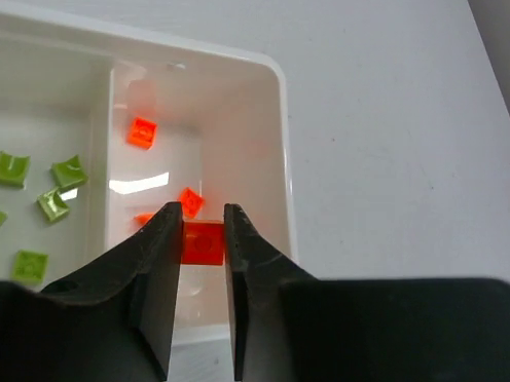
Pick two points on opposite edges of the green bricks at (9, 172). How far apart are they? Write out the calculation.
Real size ≈ 1.8 cm
Edges: (7, 186), (13, 155)
Size in pixels = √((13 - 7)² + (186 - 155)²) = 32 px
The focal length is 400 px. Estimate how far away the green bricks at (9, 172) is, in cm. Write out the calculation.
Distance = focal length · real size / size in pixels = 400 · 1.8 / 32 = 22.5 cm
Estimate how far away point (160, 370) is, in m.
0.108
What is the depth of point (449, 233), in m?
0.389
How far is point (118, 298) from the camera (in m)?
0.065
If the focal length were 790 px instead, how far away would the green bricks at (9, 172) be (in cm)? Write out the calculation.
Distance = focal length · real size / size in pixels = 790 · 1.8 / 32 = 44.4 cm
